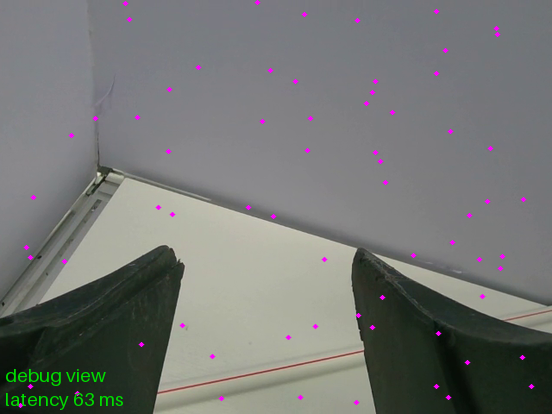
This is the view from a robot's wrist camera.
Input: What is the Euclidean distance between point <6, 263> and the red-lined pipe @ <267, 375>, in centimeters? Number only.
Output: 37.5
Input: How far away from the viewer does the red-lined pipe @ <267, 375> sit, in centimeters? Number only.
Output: 47.8
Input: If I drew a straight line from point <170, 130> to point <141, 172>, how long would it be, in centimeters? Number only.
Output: 12.1
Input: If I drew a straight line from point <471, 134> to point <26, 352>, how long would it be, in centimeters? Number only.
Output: 57.8
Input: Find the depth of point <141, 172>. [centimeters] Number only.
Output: 67.9
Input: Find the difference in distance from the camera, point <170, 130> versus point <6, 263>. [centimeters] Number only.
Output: 11.7
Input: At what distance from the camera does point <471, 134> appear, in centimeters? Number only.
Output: 52.7
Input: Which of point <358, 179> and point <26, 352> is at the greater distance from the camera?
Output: point <358, 179>
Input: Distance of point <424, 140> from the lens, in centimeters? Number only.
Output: 54.6
